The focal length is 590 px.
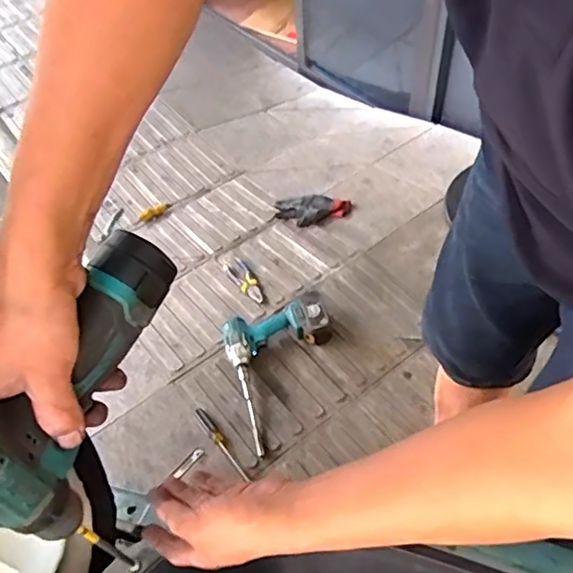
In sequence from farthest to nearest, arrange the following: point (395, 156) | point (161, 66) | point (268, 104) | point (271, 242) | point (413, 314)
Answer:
1. point (268, 104)
2. point (395, 156)
3. point (271, 242)
4. point (413, 314)
5. point (161, 66)

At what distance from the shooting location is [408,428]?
1255mm

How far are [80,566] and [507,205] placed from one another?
0.565 metres

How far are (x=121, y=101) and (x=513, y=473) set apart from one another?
30.9 cm

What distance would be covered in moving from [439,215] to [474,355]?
848 mm

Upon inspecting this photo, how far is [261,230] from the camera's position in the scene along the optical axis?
1.676 metres

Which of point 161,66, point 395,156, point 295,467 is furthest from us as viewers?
point 395,156

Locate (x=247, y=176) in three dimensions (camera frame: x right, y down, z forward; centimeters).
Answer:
(-12.6, -35.8, 191.4)

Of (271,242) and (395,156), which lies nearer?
(271,242)

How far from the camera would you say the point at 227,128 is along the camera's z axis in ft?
6.931

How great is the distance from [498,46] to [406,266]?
1199 millimetres

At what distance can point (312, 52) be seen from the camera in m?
2.482

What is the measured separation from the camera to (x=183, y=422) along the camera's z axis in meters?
1.281

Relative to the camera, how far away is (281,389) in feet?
4.311

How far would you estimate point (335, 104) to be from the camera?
7.131 ft

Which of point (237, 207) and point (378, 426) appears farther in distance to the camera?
point (237, 207)

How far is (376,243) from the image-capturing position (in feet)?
5.048

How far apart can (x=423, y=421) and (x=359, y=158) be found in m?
0.916

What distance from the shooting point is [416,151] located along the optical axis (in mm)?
1797

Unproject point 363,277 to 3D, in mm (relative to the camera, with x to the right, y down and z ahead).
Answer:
(191, -22, 1457)

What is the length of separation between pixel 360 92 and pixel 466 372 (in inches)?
71.47

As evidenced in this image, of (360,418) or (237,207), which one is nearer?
(360,418)

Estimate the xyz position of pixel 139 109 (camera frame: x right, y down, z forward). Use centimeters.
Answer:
(-9.2, -11.1, 37.0)
